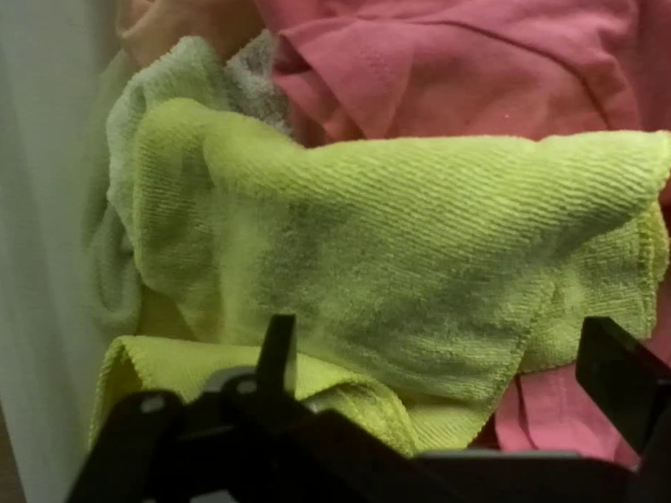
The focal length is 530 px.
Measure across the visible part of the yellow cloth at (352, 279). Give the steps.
Physical size ≈ 18.7 cm
Edge pixels: (136, 264), (654, 301)
Size in the image = sqrt((654 - 136)^2 + (301 - 264)^2) = 519 px
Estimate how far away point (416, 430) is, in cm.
19.8
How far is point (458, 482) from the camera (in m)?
0.087
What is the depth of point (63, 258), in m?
0.213
